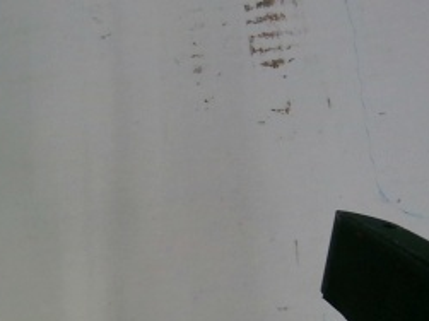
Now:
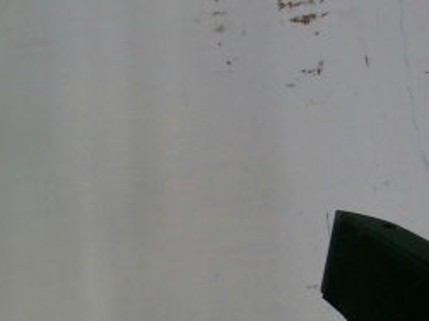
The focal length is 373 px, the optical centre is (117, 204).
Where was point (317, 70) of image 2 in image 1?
[285, 110]
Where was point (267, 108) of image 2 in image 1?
[241, 143]
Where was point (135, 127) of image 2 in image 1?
[120, 158]
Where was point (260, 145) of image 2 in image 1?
[235, 177]
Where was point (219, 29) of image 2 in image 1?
[197, 70]
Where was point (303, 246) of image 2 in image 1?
[274, 270]
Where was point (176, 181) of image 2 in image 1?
[158, 209]
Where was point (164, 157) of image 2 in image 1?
[147, 187]
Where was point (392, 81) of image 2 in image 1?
[351, 120]
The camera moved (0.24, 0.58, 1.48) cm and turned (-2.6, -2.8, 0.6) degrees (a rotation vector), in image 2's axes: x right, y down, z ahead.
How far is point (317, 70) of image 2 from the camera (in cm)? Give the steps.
In image 1: (285, 110)
Lens distortion: small
Corrected for the turn = (285, 110) rotated by (2.6, 2.8, -0.6) degrees = (309, 87)
Disparity in y = 87 - 70 = 17 px
Pixels from centre = 87 - 204 = -117 px
Depth = (focal length · move down - pixels from centre · move ahead) / disparity = (373 · 0.58 - (-117) · 1.48) / 17 = (216.34 - (-173.16)) / 17 = 389.5 / 17 = 22.9 cm
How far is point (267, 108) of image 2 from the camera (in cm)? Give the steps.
In image 1: (241, 143)
Lens distortion: small
Corrected for the turn = (241, 143) rotated by (2.6, 2.8, -0.6) degrees = (262, 123)
Disparity in y = 123 - 108 = 15 px
Pixels from centre = 123 - 204 = -81 px
Depth = (focal length · move down - pixels from centre · move ahead) / disparity = (373 · 0.58 - (-81) · 1.48) / 15 = (216.34 - (-119.88)) / 15 = 336.22 / 15 = 22.4 cm
